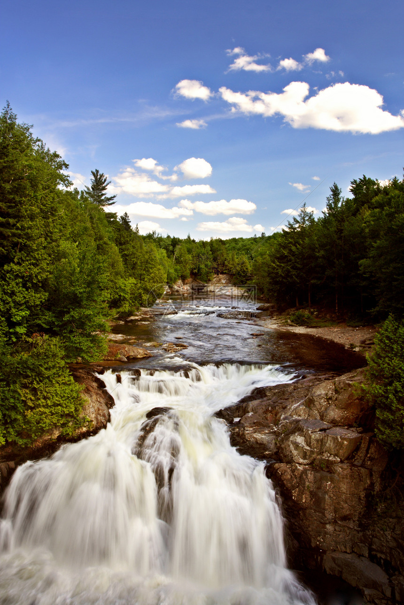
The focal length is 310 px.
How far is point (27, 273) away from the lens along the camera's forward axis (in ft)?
42.1

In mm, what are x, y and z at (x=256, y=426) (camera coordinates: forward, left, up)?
(11594, -2074, -4691)

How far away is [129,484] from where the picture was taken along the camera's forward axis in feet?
32.8

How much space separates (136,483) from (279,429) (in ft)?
17.0

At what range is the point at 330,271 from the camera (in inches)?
1336

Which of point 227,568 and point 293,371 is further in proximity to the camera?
point 293,371

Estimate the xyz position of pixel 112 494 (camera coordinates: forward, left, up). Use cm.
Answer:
(976, 284, -612)

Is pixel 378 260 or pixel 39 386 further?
pixel 378 260

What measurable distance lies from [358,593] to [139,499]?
20.4ft

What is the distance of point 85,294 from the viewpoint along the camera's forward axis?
45.6 ft

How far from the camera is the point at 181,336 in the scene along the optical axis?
28.4 m

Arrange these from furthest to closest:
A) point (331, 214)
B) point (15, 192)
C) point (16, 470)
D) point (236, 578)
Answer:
point (331, 214), point (15, 192), point (16, 470), point (236, 578)

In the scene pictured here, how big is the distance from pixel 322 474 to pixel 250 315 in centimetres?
3428

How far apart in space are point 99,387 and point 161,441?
4525mm

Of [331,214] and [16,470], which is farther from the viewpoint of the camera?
[331,214]

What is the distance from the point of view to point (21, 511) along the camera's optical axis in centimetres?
952

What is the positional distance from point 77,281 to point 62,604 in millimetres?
10703

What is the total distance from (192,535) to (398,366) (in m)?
7.78

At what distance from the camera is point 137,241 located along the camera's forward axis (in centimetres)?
4981

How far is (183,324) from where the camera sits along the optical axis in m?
35.3

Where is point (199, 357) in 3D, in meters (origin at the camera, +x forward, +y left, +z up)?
(20.52, 0.17, -3.70)

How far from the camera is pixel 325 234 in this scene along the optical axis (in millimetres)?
35656

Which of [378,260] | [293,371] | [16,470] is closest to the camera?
[16,470]
